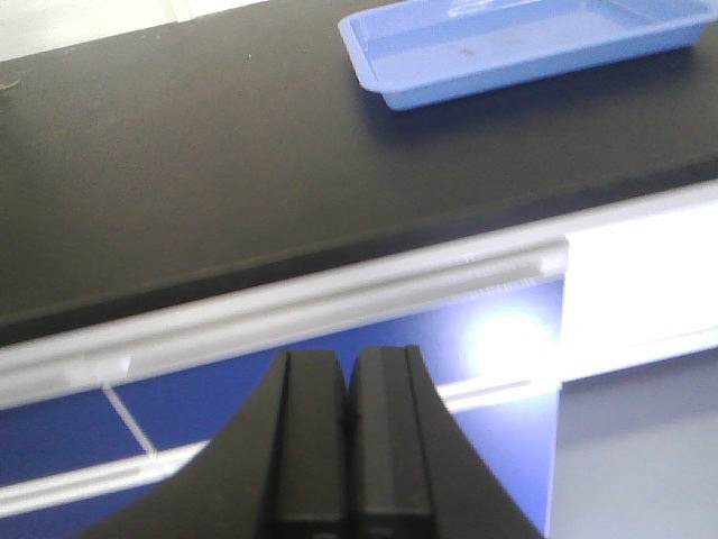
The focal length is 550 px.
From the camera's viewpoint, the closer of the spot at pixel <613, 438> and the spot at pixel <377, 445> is the spot at pixel <377, 445>.
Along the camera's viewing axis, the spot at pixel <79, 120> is 63.4 centimeters out.
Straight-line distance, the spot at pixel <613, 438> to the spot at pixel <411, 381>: 107.0 centimeters.
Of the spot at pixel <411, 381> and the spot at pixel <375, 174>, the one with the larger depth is the spot at pixel <375, 174>.
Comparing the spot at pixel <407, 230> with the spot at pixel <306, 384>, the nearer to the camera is the spot at pixel <306, 384>.
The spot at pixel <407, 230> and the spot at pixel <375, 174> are 7.4 centimeters apart.
